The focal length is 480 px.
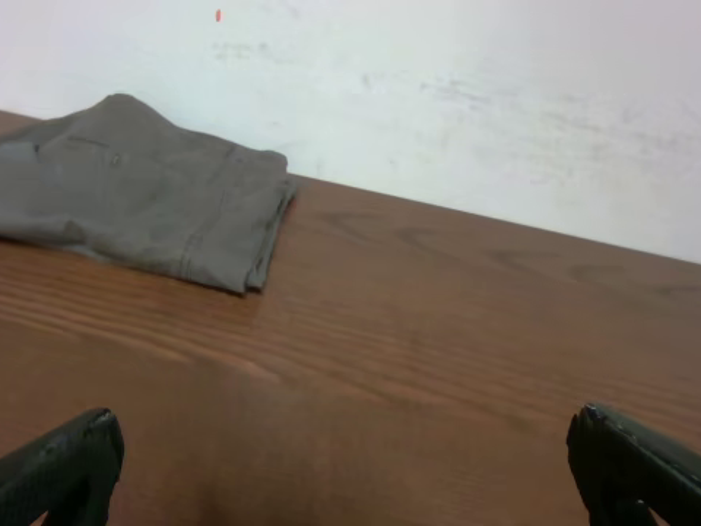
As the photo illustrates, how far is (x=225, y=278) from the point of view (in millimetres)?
364

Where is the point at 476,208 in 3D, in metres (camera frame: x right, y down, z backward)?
(0.160, -0.070, -0.604)

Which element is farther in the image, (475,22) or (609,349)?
(475,22)

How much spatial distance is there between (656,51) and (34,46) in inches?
26.89

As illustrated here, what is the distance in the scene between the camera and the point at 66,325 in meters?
0.317

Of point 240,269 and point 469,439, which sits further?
point 240,269

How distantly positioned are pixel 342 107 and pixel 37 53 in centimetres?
35.6

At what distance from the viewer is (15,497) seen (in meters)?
0.065

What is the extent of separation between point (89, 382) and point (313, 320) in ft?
0.522

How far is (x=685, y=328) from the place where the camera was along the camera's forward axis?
19.06 inches

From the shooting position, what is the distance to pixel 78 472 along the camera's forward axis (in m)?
0.080

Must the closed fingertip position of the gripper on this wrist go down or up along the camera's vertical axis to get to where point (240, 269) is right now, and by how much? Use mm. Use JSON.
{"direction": "up", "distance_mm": 29}

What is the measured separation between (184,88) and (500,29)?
35.4cm

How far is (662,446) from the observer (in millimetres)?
76

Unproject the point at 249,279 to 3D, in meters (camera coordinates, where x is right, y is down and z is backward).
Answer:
(-0.080, 0.013, -0.373)

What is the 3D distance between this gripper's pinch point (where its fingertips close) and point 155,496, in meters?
0.190

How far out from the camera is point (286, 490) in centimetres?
25.3

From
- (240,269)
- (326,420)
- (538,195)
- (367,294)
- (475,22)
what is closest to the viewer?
(326,420)

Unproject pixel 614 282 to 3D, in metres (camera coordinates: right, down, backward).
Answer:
(0.297, 0.022, -0.534)

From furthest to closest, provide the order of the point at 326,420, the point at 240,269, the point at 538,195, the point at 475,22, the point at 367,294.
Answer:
the point at 538,195 > the point at 475,22 > the point at 367,294 > the point at 240,269 > the point at 326,420

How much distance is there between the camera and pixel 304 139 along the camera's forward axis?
57.0 centimetres

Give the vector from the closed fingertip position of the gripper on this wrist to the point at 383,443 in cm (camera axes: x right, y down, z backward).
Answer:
(2.2, 7.7, -19.6)

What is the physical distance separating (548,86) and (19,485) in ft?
1.875

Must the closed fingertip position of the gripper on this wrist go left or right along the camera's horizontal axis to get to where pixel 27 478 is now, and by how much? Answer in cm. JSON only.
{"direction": "left", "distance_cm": 4.5}

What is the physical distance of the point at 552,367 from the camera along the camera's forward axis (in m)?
0.387

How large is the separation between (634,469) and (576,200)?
1.891ft

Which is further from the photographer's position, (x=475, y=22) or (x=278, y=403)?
(x=475, y=22)
